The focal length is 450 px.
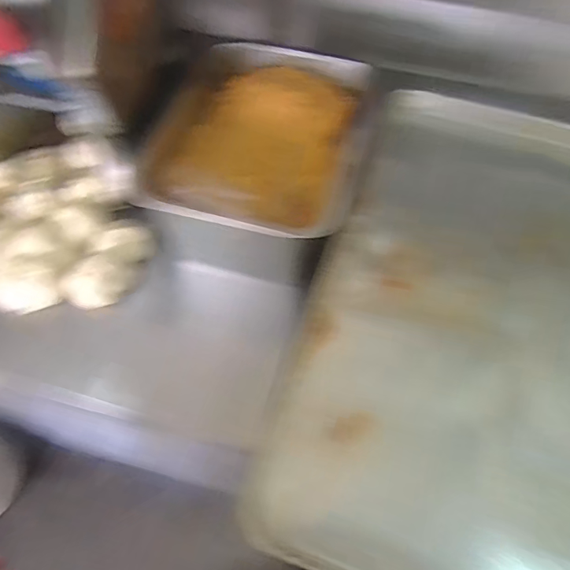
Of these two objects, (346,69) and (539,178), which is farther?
(346,69)

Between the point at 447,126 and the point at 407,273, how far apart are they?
0.802 feet

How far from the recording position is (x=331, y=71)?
649 mm

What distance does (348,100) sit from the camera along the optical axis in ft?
2.092

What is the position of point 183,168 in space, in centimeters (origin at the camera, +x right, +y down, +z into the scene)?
(-13.5, -15.5, 59.1)

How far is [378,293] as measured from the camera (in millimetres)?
500

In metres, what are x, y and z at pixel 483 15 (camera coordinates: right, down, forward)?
(0.344, -0.466, 0.771)

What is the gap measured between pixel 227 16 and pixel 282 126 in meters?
0.343

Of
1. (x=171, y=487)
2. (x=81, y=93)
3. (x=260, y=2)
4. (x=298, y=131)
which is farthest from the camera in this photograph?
(x=171, y=487)

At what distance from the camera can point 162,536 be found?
117.2 cm

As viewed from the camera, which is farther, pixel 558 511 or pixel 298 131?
pixel 298 131

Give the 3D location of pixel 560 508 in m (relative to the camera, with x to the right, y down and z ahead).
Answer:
(0.243, 0.197, 0.393)

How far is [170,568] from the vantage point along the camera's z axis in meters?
1.140

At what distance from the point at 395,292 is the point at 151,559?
41.82 inches

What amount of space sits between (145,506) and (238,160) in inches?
39.49

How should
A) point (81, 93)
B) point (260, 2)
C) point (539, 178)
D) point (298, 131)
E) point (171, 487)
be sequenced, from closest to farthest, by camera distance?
point (81, 93) → point (539, 178) → point (298, 131) → point (260, 2) → point (171, 487)

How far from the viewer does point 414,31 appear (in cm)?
82.7

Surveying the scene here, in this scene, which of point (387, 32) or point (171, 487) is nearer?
point (387, 32)

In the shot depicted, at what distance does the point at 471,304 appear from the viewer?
49.4 centimetres

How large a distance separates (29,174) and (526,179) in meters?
0.724

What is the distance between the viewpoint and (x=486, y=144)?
601mm

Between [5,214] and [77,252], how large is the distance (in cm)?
13.3

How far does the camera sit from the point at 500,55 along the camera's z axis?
784 millimetres
